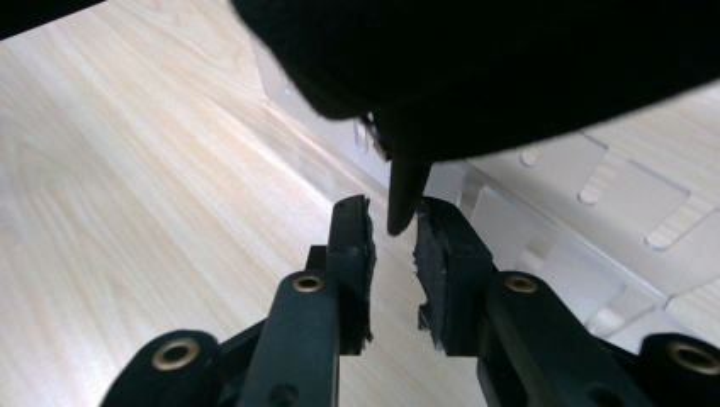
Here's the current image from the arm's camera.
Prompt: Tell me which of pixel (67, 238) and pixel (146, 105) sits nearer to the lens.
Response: pixel (67, 238)

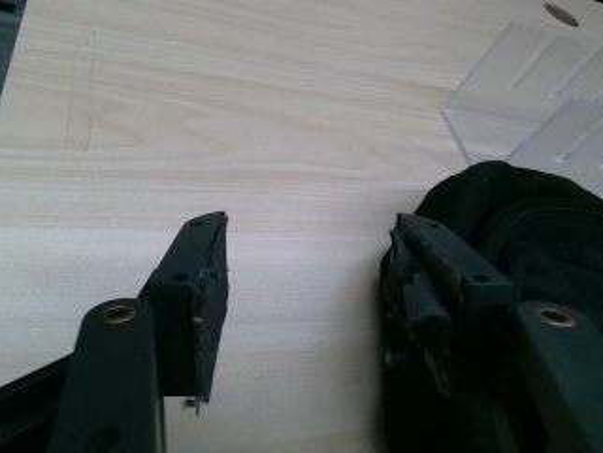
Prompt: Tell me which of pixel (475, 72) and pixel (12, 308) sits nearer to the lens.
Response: pixel (12, 308)

